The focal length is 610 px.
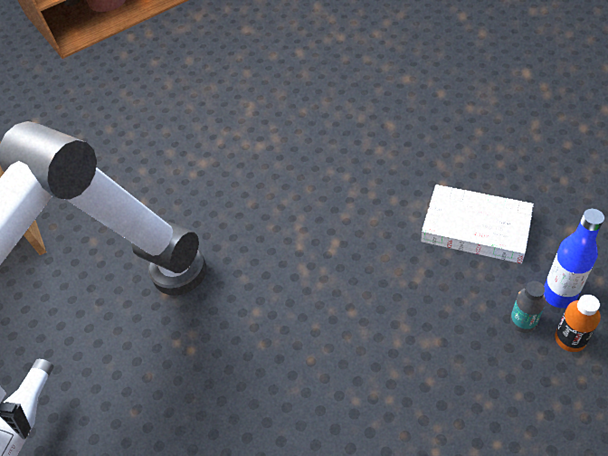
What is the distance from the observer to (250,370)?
3.520ft

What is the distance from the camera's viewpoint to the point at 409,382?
1026mm

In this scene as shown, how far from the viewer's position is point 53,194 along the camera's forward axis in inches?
31.46

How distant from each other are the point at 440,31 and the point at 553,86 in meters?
0.34

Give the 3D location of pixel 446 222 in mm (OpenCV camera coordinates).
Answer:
(279, -11, 1175)

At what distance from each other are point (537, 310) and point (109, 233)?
0.86 meters

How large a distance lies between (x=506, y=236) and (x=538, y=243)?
0.08 metres

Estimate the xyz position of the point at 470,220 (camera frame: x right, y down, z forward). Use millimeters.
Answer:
(326, -15, 1171)

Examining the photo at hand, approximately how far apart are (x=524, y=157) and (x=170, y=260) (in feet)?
2.54

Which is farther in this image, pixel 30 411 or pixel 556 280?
pixel 556 280

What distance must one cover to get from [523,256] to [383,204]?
303mm

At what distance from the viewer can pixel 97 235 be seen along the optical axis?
1.30m

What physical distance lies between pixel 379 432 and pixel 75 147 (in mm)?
631

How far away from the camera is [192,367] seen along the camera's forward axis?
3.572ft

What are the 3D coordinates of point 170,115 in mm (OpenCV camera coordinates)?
(-326, -276, 1506)

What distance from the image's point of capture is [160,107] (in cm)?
152.8

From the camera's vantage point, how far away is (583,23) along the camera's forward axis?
155.8 cm

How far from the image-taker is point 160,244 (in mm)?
1073

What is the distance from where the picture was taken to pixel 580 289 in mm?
1031
